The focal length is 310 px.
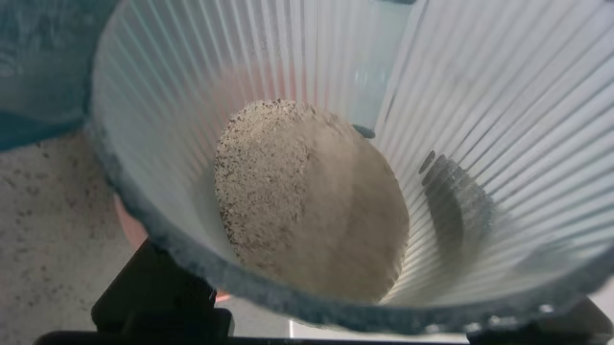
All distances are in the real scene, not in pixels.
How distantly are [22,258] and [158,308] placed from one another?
0.135 meters

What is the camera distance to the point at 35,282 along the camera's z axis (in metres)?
0.162

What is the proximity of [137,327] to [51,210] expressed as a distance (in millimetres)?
134

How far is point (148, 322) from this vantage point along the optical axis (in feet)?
0.226

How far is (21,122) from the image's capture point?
8.0cm

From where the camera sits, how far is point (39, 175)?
15.2cm

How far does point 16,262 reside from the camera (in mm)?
152

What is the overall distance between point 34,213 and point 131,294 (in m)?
0.124

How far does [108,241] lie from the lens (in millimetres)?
193

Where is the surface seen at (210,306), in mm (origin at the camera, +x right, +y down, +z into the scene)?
(-23, 32, 75)

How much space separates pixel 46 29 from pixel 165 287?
3.74 inches

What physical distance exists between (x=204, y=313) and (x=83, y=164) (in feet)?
0.467

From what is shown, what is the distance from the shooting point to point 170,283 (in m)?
0.078

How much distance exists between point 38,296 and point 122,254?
4.6cm

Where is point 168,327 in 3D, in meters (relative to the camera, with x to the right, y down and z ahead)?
(-0.030, 0.034, 0.069)

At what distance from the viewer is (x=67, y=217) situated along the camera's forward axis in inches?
6.62

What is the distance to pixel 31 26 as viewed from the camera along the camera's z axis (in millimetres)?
102

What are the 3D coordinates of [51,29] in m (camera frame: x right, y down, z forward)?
(-0.084, -0.049, 0.102)
